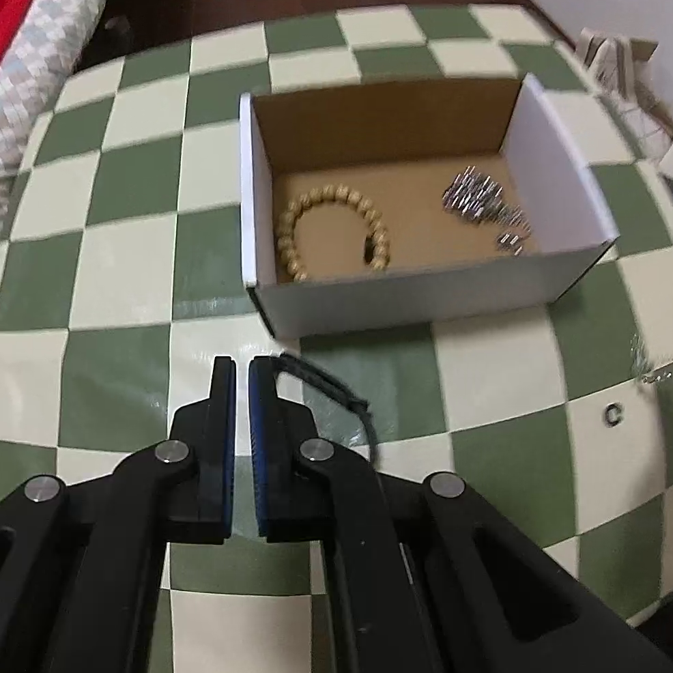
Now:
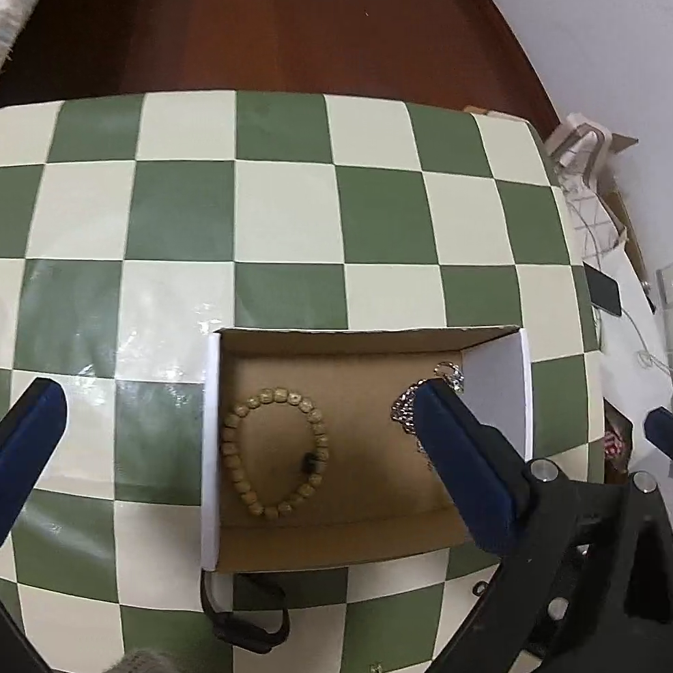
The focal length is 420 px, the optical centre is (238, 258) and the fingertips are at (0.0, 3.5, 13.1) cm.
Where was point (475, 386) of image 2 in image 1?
[522, 177]
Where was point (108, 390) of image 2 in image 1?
[170, 220]
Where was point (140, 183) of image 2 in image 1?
[193, 87]
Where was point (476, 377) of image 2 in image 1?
[519, 166]
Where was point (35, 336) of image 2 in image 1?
[106, 199]
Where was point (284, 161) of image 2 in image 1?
[308, 50]
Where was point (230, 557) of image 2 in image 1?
[281, 297]
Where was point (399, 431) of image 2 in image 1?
[454, 219]
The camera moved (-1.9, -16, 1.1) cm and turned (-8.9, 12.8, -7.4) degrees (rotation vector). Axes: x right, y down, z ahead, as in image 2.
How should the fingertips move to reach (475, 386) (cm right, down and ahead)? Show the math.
Same point in image 1: (522, 177)
Lens distortion: too large to triangulate
Depth ~ 23.9 cm
Right of the camera ~ 15.9 cm
Down from the camera ~ 8.6 cm
Offset = (right, down, depth) - fingertips = (15.9, 8.6, 23.9) - (0.0, 3.5, 13.1) = (15.9, 5.1, 10.8) cm
Would the fingertips close on that exact spot? no
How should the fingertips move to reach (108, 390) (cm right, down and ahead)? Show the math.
Same point in image 1: (170, 220)
Lens distortion: small
Without the rotation = (170, 220) rotated by (8.9, -12.8, 7.4) degrees = (75, 132)
Shift in y = 132 - 390 = -258 px
Pixels from centre = 132 - 258 = -126 px
Depth = (focal length * move down - pixels from centre * move ahead) / shift = (420 * (-16) - (-126) * 1.1) / (-258) = (-6720 - (-138.6)) / (-258) = -6581.4 / (-258) = 25.5 cm
Right of the camera ~ -8.5 cm
Down from the camera ~ 8.6 cm
Offset = (right, down, depth) - fingertips = (-8.5, 8.6, 25.5) - (0.0, 3.5, 13.1) = (-8.5, 5.1, 12.4) cm
Would the fingertips close on that exact spot? no
